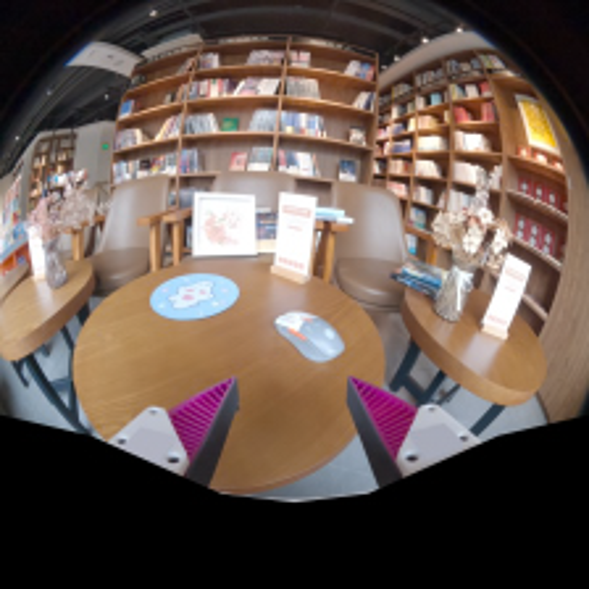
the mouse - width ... 2.3 inches
